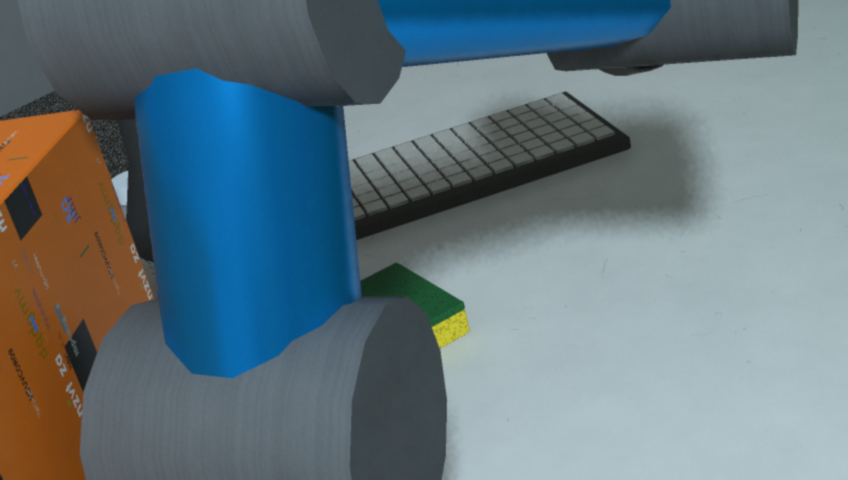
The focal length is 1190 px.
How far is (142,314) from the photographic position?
17.26 inches

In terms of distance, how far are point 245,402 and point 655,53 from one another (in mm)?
239

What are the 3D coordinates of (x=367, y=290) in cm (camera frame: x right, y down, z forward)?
(-4.1, 3.6, 85.7)

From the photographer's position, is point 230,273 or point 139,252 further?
point 139,252

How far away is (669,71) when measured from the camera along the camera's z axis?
1159 mm

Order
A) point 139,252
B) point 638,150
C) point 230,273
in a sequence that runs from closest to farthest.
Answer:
point 230,273 < point 139,252 < point 638,150

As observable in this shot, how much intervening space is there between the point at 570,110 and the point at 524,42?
62.8cm

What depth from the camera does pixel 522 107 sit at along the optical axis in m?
1.110

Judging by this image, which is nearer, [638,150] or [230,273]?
[230,273]

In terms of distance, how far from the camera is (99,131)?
10.141ft

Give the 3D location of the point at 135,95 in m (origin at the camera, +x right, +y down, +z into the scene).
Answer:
(-0.097, -0.049, 0.402)

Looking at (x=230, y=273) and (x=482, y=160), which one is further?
(x=482, y=160)

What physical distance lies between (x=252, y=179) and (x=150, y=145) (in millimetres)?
39

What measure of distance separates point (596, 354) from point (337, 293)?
39.7 cm

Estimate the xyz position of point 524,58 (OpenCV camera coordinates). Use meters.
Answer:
(0.106, -0.192, 1.265)

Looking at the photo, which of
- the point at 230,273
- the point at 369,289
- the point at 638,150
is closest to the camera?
the point at 230,273

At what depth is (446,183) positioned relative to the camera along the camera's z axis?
1.003 metres

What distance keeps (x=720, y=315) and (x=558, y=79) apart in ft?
1.515

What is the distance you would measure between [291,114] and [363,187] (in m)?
0.634

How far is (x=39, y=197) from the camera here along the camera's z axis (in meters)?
0.432

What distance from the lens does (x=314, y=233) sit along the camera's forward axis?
1.321ft

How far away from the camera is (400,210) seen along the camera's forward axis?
3.226 ft

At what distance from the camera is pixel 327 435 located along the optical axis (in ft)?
1.259
